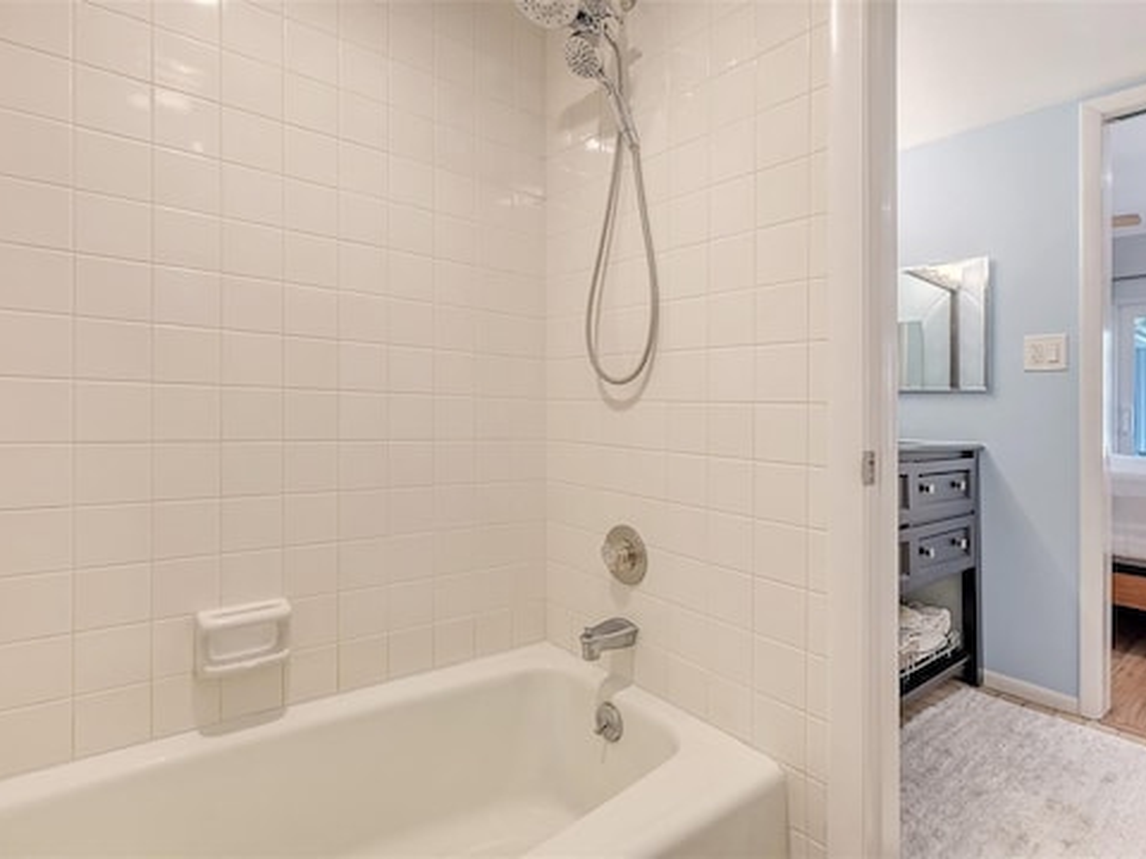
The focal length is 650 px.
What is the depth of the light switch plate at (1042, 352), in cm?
237.1
